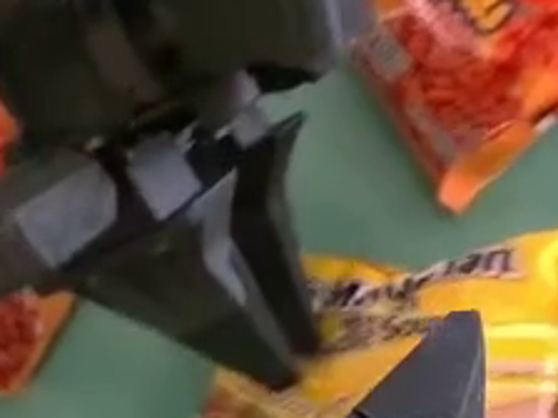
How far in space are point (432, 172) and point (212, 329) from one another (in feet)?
0.405

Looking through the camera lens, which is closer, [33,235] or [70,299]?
[33,235]

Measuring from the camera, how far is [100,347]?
342 mm

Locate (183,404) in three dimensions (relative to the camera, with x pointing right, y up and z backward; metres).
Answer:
(-0.033, -0.072, -0.313)

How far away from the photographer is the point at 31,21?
223mm

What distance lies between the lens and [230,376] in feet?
0.950

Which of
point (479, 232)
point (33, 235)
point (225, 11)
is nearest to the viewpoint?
point (33, 235)

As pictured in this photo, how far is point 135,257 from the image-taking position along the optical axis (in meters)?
0.231

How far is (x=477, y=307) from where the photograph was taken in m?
0.248

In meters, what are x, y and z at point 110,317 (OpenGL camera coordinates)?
(-0.065, -0.044, -0.350)

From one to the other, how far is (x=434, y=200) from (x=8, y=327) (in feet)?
0.565

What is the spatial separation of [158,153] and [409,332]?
0.308ft

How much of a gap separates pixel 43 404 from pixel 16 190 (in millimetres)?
168

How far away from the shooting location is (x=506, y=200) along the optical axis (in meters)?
0.327

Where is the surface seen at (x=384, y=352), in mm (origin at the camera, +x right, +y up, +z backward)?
(34, -46, -257)

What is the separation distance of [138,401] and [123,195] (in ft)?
0.413

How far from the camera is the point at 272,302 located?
0.281m

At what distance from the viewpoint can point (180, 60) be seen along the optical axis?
227 millimetres

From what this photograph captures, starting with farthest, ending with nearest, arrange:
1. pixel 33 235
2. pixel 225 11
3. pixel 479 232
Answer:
pixel 479 232 → pixel 225 11 → pixel 33 235

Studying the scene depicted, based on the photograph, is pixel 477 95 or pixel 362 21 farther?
pixel 477 95

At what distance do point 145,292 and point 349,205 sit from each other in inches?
4.97

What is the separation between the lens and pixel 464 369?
0.272 ft
